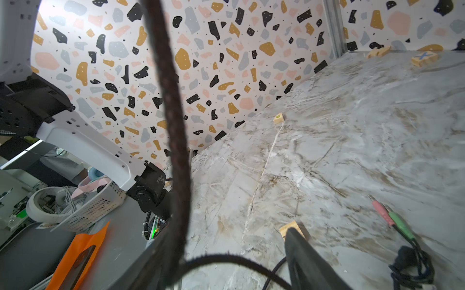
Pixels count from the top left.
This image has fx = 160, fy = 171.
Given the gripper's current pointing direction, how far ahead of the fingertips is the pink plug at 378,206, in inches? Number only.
3.9

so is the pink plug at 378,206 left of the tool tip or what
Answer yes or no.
no

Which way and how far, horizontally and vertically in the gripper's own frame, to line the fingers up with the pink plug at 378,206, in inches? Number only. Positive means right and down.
[8.2, 3.4]

